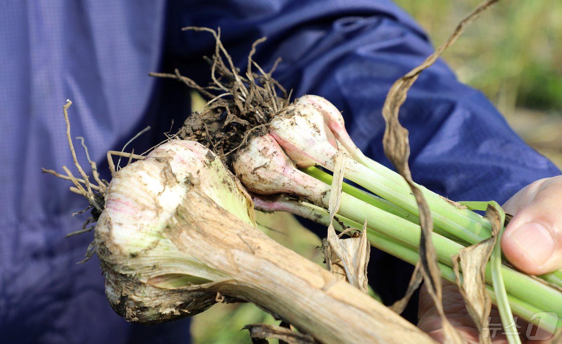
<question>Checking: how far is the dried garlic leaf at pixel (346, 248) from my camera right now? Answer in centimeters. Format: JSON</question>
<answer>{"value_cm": 16.8}</answer>
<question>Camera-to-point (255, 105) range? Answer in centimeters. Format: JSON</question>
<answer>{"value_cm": 19.8}</answer>
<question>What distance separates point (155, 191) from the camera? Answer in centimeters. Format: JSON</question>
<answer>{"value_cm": 15.8}</answer>
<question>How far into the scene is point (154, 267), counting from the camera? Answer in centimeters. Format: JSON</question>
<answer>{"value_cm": 15.9}</answer>
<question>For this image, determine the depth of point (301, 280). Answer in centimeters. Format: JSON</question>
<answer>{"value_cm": 14.8}</answer>
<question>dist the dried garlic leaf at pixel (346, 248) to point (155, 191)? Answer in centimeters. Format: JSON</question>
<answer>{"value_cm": 6.6}</answer>
